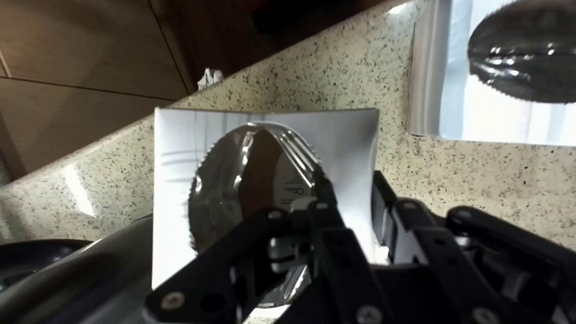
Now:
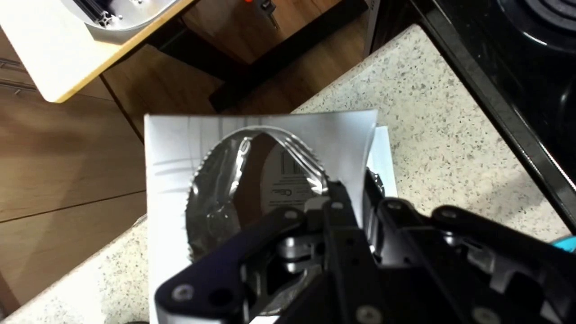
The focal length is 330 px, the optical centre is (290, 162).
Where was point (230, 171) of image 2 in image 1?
moved
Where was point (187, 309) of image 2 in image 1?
on the gripper
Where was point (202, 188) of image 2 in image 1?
moved
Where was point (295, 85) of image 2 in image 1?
hidden
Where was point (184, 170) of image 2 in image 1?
moved
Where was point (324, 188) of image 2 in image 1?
moved
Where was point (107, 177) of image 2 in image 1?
[131, 71]
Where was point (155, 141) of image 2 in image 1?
moved
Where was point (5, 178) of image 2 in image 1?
[22, 33]
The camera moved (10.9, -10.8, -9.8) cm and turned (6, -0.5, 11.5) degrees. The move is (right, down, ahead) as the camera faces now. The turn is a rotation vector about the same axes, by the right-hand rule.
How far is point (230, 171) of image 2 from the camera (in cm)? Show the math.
Match in image 1: it moved, so can't triangulate
Estimated depth ≈ 18.3 cm
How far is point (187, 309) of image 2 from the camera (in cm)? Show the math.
Match in image 1: it moves with the camera, so can't triangulate
Estimated depth ≈ 7.9 cm
